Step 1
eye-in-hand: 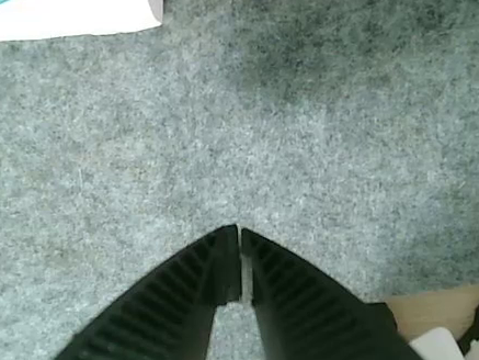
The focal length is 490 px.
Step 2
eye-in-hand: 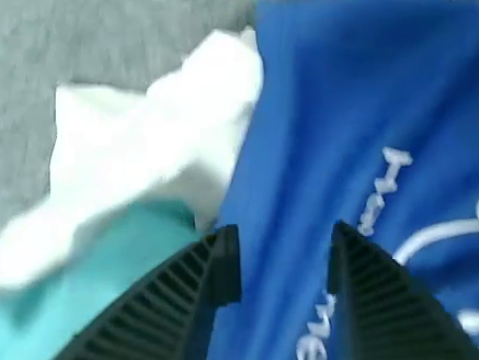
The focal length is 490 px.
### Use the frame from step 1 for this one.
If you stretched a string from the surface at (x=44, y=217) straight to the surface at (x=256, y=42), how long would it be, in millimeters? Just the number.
99

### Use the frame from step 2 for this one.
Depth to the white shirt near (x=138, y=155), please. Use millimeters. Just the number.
234

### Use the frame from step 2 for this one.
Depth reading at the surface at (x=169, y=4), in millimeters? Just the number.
251

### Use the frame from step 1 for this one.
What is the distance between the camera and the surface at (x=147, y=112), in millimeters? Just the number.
163

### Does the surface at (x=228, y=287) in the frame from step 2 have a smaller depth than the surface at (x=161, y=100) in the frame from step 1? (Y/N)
Y

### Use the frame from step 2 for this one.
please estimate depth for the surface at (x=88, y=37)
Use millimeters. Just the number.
263

